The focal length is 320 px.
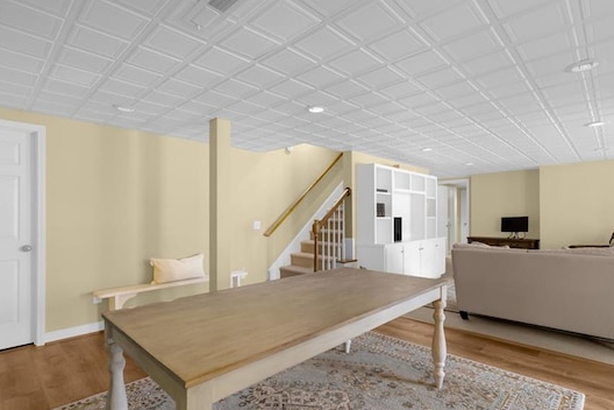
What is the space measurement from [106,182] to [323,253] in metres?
3.36

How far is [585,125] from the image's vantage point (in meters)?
3.87

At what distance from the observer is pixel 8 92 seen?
279 cm

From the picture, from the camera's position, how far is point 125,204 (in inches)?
152

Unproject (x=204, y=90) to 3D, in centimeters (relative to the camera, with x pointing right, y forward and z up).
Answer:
(-88, 280, 97)

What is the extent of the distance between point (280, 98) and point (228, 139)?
3.19 feet

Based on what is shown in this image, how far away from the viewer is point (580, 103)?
3.12 m

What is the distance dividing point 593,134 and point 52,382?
653cm

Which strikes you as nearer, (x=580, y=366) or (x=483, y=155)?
(x=580, y=366)

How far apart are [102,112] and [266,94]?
5.69 ft

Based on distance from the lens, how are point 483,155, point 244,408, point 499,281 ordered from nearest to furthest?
1. point 244,408
2. point 499,281
3. point 483,155

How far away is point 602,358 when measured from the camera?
266 cm

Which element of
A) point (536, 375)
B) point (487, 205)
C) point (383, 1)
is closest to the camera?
point (383, 1)

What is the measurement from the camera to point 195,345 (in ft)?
3.91

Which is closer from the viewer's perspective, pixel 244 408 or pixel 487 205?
pixel 244 408

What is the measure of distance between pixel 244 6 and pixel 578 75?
8.46 ft

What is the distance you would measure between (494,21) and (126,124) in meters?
3.61

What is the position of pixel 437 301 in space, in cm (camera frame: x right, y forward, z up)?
(95, 228, -70)

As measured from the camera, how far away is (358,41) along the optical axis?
2.08 meters

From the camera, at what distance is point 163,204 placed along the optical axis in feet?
13.6

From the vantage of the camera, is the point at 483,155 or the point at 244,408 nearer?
the point at 244,408

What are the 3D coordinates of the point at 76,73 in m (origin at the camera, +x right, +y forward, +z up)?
(-1.71, 2.46, 0.96)

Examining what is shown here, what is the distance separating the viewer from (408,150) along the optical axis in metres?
5.31
